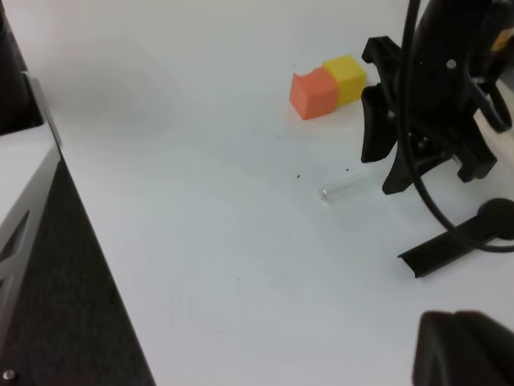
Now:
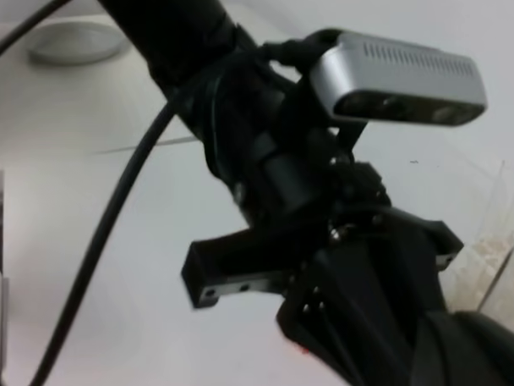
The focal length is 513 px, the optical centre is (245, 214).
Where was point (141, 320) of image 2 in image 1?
[165, 104]
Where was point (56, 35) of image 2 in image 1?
out of view
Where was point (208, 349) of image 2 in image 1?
[226, 121]
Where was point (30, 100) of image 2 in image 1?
out of view
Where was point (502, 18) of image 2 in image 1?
out of view
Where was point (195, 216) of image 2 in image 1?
[190, 15]
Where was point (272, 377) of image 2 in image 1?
[281, 137]
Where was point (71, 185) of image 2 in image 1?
out of view
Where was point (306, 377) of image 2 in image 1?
[308, 135]
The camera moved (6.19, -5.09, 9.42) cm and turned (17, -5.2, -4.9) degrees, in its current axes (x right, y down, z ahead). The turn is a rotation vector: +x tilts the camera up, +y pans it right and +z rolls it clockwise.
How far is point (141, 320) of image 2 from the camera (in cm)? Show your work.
Match in image 1: (165, 104)
Lens distortion: small
With the camera's turn undone = (165, 104) rotated by (-17, 5.2, 4.9) degrees = (216, 254)
Parallax in x = 216 − 141 = 75 px
Pixels from centre = 216 − 245 = -29 px
Depth = (focal length × move right − pixels from centre × move ahead) ÷ parallax = (513 × 6.19 − (-29) × 9.42) ÷ 75 = (3175.47 − (-273.18)) ÷ 75 = 3448.65 ÷ 75 = 46.0 cm
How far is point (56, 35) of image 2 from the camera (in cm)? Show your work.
Match in image 1: out of view, so can't triangulate
Estimated depth ≈ 98.2 cm
